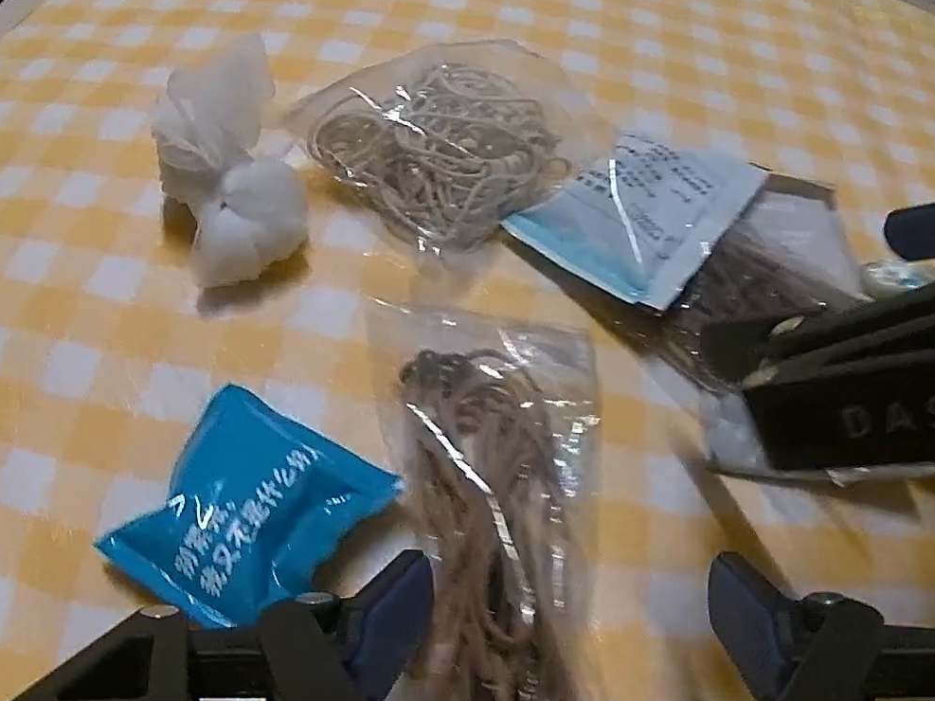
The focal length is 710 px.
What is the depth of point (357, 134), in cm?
22.9
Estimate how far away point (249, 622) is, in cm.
14.7
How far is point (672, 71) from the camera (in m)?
0.360
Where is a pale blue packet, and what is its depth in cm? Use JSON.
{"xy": [634, 224], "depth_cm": 24.9}
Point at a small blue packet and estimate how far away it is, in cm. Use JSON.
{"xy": [260, 503], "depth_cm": 15.9}
